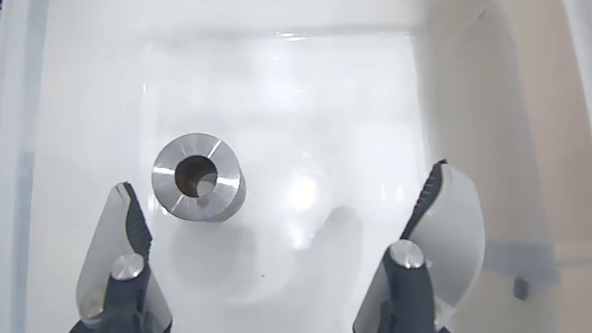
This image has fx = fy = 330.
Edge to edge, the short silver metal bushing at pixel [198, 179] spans 1.5 inches.
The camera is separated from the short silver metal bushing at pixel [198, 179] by 5.8 inches.
